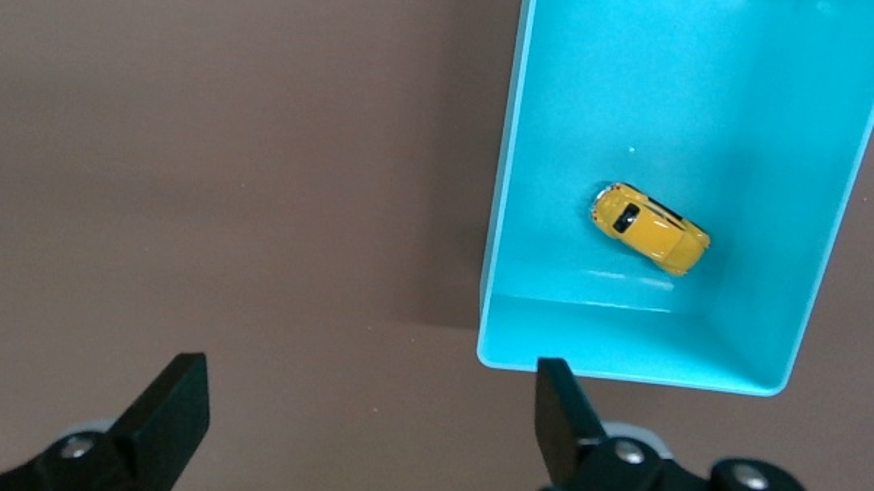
Distance, please: fingertips to the turquoise bin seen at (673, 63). Use m. Number only.
0.406
What's the left-right separation from the fingertips to the yellow beetle car (m)?
0.212 to the right
Report the distance the yellow beetle car lies ahead of the fingertips along the gripper's heading. Use m. Number only.
0.304
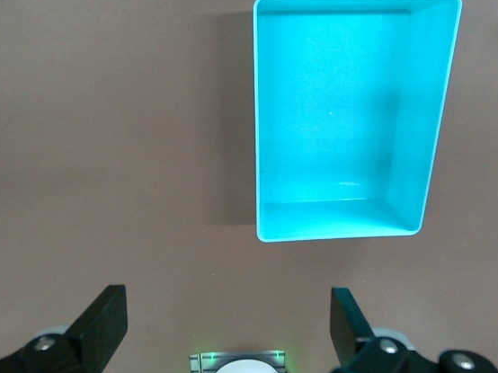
Distance, please: fingertips to the empty bin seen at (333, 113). Use m. Number only.
0.426
